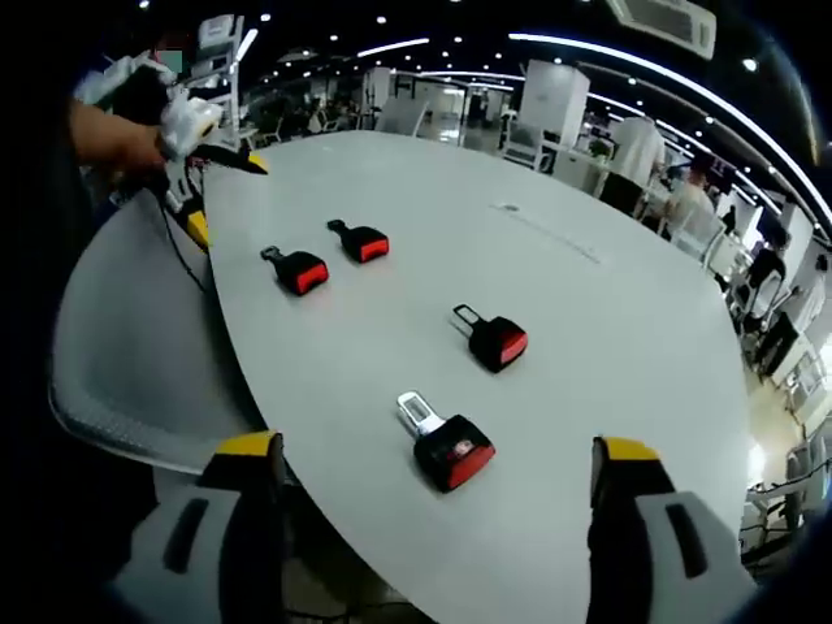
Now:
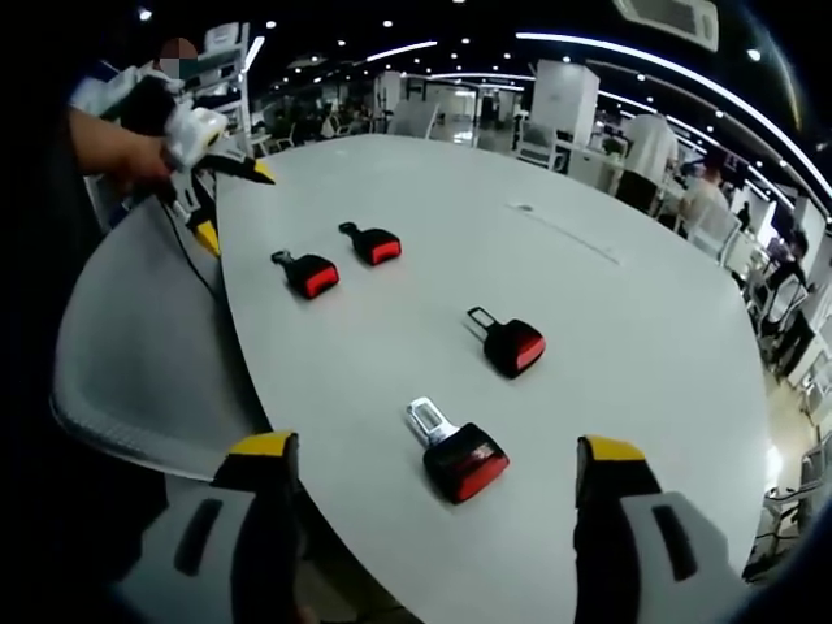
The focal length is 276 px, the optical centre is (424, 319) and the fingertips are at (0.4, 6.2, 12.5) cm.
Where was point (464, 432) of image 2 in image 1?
[452, 423]
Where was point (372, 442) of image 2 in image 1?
[363, 435]
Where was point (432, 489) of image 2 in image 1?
[423, 479]
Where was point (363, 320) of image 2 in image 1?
[352, 316]
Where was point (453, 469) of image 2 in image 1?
[444, 459]
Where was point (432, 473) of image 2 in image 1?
[422, 464]
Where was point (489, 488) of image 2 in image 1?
[477, 476]
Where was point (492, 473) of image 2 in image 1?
[479, 462]
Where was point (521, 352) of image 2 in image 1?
[505, 348]
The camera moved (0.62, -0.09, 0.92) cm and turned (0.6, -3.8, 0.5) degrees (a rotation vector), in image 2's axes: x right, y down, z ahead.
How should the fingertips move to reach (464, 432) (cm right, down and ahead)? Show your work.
In image 1: (452, 423)
Lens distortion: small
Corrected for the turn = (452, 423) rotated by (-0.6, 3.8, -0.5) degrees = (472, 427)
Parallax in x = 472 - 464 = 8 px, too small to triangulate
Depth by eye ~ 19.0 cm
Right of the camera ~ 2.9 cm
Down from the camera ~ 8.3 cm
From the fingertips = (right, down, depth) - fingertips = (2.9, 8.3, 19.0) - (0.4, 6.2, 12.5) = (2.5, 2.1, 6.5) cm
Between the fingers? no
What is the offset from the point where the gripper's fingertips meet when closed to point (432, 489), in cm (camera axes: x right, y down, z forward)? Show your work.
In image 1: (423, 479)
Lens distortion: too large to triangulate
Depth by eye ~ 17.8 cm
Right of the camera ~ 0.6 cm
Down from the camera ~ 12.7 cm
From the fingertips = (right, down, depth) - fingertips = (0.6, 12.7, 17.8) - (0.4, 6.2, 12.5) = (0.2, 6.5, 5.3) cm
Between the fingers? no
